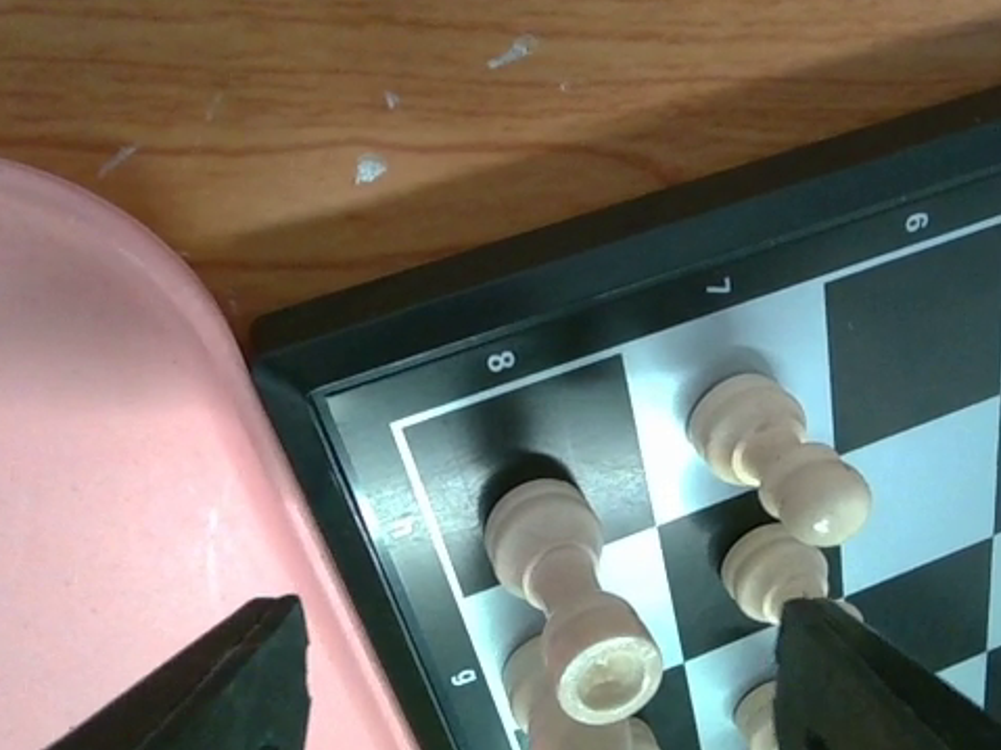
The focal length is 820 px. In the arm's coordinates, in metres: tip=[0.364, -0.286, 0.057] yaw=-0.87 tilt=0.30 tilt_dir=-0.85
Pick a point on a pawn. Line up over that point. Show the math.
Pawn: at (747, 427)
Spot straight below the gripper: (542, 645)
Offset right in the picture ≈ 0.035 m
Offset up in the picture ≈ 0.015 m
Picture right, in the arm's axes = (cos(yaw), sin(yaw)) = (cos(-0.87), sin(-0.87)) = (0.645, -0.764)
Picture up, in the arm's axes = (-sin(yaw), cos(yaw)) = (0.764, 0.645)
Move = offset right × picture right + offset up × picture up = 0.035 × (0.645, -0.764) + 0.015 × (0.764, 0.645) = (0.034, -0.017) m
New position = tip + move = (0.364, -0.286) + (0.034, -0.017) = (0.398, -0.303) m
Length of the move = √(0.034² + (-0.017)²) = 0.038 m
Lined up before the move (within 0.02 m)? 0.038 ≥ 0.02, so no
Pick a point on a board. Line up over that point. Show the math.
Board: at (974, 280)
Spot straight below the gripper: (542, 645)
Offset right in the picture ≈ 0.077 m
Offset up in the picture ≈ 0.029 m
Picture right, in the arm's axes = (cos(yaw), sin(yaw)) = (cos(-0.87), sin(-0.87)) = (0.645, -0.764)
Picture up, in the arm's axes = (-sin(yaw), cos(yaw)) = (0.764, 0.645)
Move = offset right × picture right + offset up × picture up = 0.077 × (0.645, -0.764) + 0.029 × (0.764, 0.645) = (0.072, -0.040) m
New position = tip + move = (0.364, -0.286) + (0.072, -0.040) = (0.436, -0.326) m
Length of the move = √(0.072² + (-0.040)²) = 0.082 m
Lined up before the move (within 0.02 m)? 0.082 ≥ 0.02, so no
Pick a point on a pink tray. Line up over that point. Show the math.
Pink tray: at (88, 496)
Spot straight below the gripper: (542, 645)
Offset right in the picture ≈ -0.054 m
Offset up in the picture ≈ 0.005 m
Picture right, in the arm's axes = (cos(yaw), sin(yaw)) = (cos(-0.87), sin(-0.87)) = (0.645, -0.764)
Picture up, in the arm's axes = (-sin(yaw), cos(yaw)) = (0.764, 0.645)
Move = offset right × picture right + offset up × picture up = -0.054 × (0.645, -0.764) + 0.005 × (0.764, 0.645) = (-0.031, 0.044) m
New position = tip + move = (0.364, -0.286) + (-0.031, 0.044) = (0.333, -0.242) m
Length of the move = √((-0.031)² + 0.044²) = 0.054 m
Lined up before the move (within 0.02 m)? 0.054 ≥ 0.02, so no
